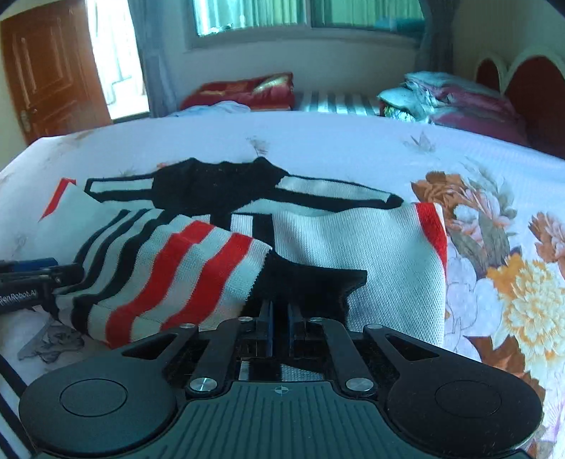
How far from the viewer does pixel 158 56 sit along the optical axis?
1.411 metres

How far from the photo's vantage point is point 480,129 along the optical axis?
2.057 ft

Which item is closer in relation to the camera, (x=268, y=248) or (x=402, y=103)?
(x=268, y=248)

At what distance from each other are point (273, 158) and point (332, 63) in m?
1.531

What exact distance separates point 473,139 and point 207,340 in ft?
1.579

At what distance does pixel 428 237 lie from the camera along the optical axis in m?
0.184

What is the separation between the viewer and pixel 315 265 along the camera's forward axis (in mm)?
175

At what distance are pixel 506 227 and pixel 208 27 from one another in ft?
7.044

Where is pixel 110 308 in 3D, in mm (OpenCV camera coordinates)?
(-120, 54, 150)

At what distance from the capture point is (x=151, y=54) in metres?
1.388

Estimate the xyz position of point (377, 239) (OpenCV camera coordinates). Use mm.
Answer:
(71, 7, 189)

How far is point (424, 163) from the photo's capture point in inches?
11.66

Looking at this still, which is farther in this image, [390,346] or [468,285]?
[468,285]

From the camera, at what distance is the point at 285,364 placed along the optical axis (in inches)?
4.75

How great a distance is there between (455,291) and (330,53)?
5.623 ft

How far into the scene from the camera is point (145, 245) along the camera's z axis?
18.1cm

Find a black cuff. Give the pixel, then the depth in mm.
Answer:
[310,279], 162 mm

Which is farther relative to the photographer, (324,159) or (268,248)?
(324,159)
